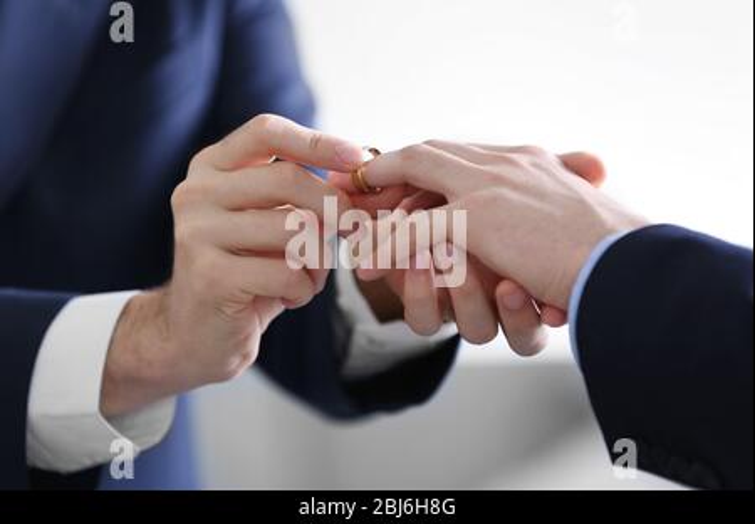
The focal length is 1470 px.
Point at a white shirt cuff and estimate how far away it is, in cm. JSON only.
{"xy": [79, 392], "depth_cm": 69.6}
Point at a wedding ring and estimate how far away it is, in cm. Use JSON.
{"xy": [359, 173], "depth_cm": 66.4}
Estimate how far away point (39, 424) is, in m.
0.699
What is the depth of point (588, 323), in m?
0.587
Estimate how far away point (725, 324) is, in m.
0.555
